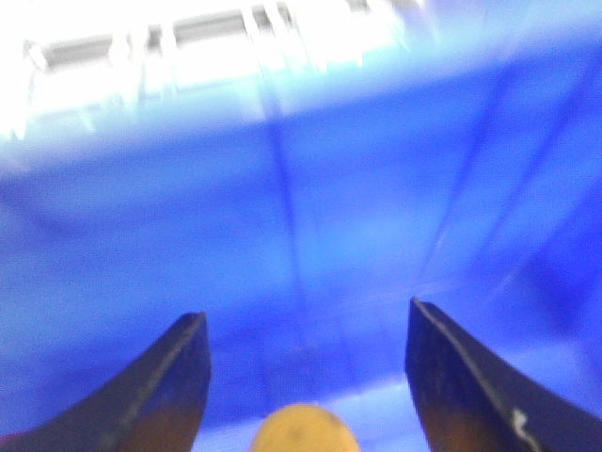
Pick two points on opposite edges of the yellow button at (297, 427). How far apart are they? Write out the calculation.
True size ≈ 3.4 cm
Opposite edges: (261, 427), (348, 427)
Size in pixels = 348 − 261 = 87 px
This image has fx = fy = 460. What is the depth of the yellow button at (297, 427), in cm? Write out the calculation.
Distance from the camera = focal length × true size ÷ size in pixels = 460 × 3.4 ÷ 87 = 18.0 cm
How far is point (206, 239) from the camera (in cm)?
17.8
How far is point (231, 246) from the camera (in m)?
0.186
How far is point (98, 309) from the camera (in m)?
0.203
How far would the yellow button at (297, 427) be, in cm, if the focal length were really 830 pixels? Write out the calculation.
Distance from the camera = focal length × true size ÷ size in pixels = 830 × 3.4 ÷ 87 = 32.4 cm
